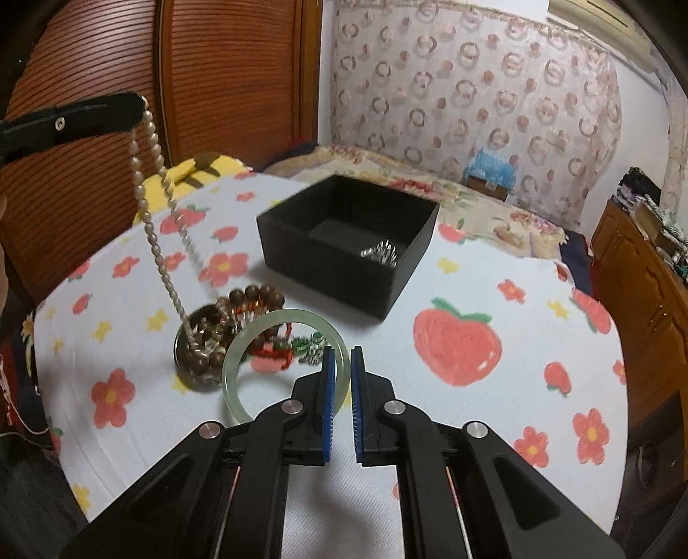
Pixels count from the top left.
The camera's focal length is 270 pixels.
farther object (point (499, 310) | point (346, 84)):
point (346, 84)
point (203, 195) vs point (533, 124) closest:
point (203, 195)
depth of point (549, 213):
1.48 metres
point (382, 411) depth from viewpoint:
0.08 metres
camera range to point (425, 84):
1.44 metres
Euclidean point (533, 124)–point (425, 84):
0.84 metres
